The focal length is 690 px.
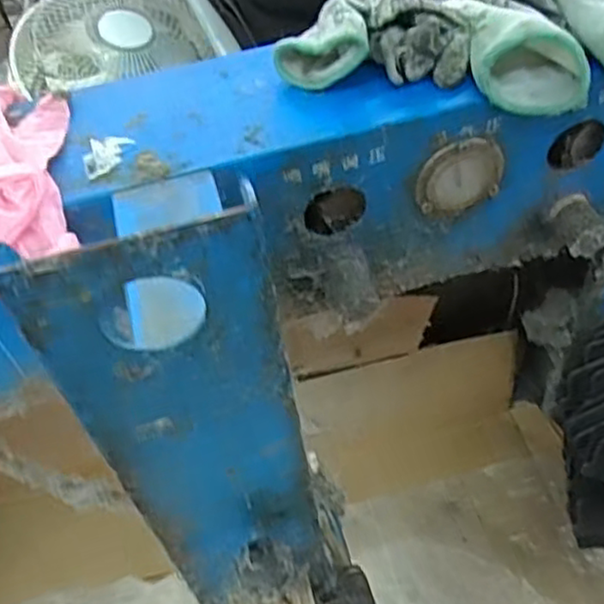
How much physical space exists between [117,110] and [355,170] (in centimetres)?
14.8

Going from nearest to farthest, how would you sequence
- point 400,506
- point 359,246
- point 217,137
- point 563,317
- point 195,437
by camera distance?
1. point 195,437
2. point 217,137
3. point 359,246
4. point 563,317
5. point 400,506

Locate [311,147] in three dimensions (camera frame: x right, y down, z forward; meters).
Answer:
(0.006, -0.087, 0.387)

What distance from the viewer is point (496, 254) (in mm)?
493

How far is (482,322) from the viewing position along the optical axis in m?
0.707

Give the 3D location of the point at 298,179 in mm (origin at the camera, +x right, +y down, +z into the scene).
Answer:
(-2, -71, 396)

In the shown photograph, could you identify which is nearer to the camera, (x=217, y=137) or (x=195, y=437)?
(x=195, y=437)

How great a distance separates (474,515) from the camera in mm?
685

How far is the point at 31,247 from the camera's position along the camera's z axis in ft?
1.173

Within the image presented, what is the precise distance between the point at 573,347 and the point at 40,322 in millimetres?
558

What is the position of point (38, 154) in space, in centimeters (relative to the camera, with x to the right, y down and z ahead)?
(-14.2, -7.9, 37.2)

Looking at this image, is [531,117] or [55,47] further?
[55,47]

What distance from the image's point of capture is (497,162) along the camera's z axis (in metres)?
0.426

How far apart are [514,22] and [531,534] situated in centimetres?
49.7

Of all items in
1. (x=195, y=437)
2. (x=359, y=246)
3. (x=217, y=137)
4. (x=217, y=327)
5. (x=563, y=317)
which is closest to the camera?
(x=217, y=327)

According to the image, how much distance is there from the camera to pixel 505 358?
70.8cm

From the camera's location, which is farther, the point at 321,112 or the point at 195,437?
the point at 321,112

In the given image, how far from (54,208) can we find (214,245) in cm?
23.5

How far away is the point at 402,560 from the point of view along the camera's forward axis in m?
0.656

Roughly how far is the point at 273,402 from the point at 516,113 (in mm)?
270

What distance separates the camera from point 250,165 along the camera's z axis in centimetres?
38.0

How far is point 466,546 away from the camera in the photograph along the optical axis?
655mm

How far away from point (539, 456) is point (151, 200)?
533mm
